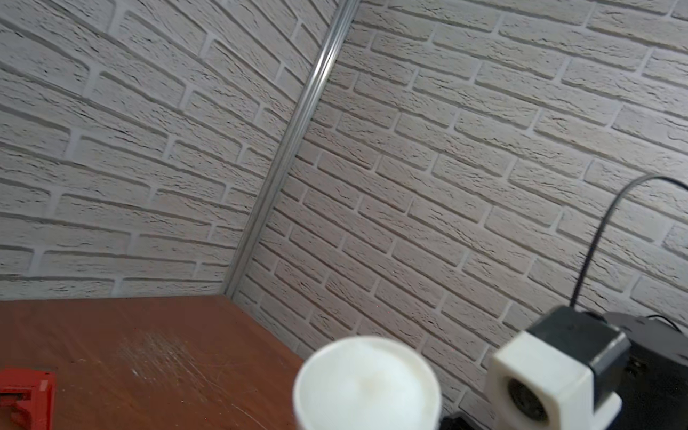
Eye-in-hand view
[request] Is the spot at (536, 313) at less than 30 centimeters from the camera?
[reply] no
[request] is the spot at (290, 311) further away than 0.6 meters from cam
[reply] yes
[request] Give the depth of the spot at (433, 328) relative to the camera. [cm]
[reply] Roughly 71.7 centimeters.
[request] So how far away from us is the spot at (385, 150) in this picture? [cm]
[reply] I'd say 82.8 centimeters.
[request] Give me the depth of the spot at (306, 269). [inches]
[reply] Depth: 34.6 inches.
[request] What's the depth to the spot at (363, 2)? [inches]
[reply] The camera is 36.1 inches from the spot at (363, 2).
